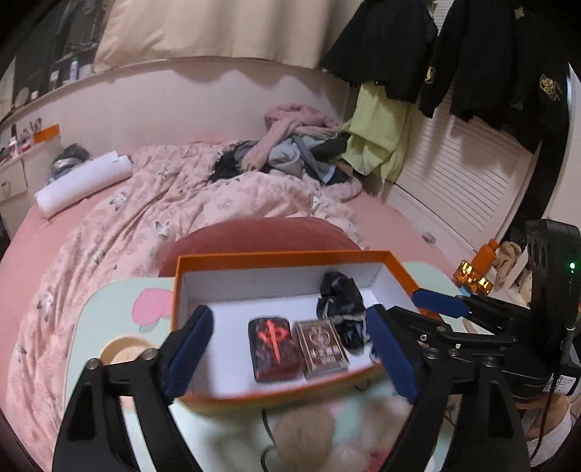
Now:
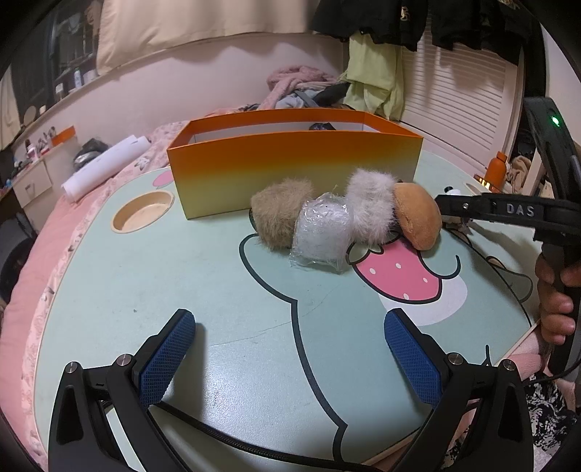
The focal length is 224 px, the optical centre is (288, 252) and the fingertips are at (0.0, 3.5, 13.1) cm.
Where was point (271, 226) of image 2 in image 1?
[298, 462]
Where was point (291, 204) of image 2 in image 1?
[316, 448]
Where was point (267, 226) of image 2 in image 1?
[294, 461]
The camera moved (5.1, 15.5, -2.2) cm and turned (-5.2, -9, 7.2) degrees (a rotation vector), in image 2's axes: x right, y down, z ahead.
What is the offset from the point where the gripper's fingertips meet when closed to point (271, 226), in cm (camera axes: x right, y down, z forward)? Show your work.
Same point in image 1: (298, 462)
Lens distortion: too large to triangulate
Depth by eye: about 14.6 cm
Right of the camera = (x - centre x) * depth / focal length = (271 - 288) * 14.6 / 224 = -1.1 cm
Down from the camera = (y - centre y) * depth / focal length = (226 - 252) * 14.6 / 224 = -1.7 cm
Offset = (right, down, depth) - fingertips = (-1.1, -1.7, 14.6) - (0.0, 3.5, 13.1) = (-1.1, -5.2, 1.5) cm
If I closed now, would that point be between the fingertips? no
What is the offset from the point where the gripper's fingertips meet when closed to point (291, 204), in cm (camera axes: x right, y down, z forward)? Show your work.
Same point in image 1: (316, 448)
Lens distortion: too large to triangulate
Depth by eye: about 14.6 cm
Right of the camera = (x - centre x) * depth / focal length = (291 - 288) * 14.6 / 224 = 0.2 cm
Down from the camera = (y - centre y) * depth / focal length = (204 - 252) * 14.6 / 224 = -3.1 cm
Offset = (right, down, depth) - fingertips = (0.2, -3.1, 14.6) - (0.0, 3.5, 13.1) = (0.2, -6.6, 1.5) cm
If I closed now, would that point be between the fingertips? no
